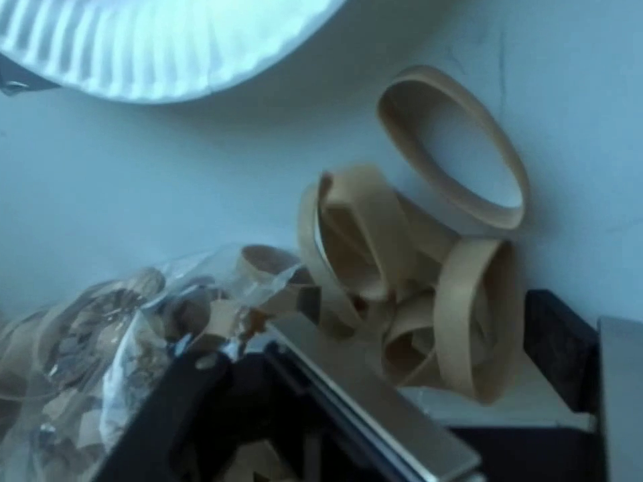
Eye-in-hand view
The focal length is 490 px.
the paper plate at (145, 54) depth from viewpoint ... 0.151 m.
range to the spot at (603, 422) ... 0.087 m.
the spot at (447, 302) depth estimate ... 0.135 m.
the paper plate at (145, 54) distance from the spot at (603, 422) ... 0.151 m.
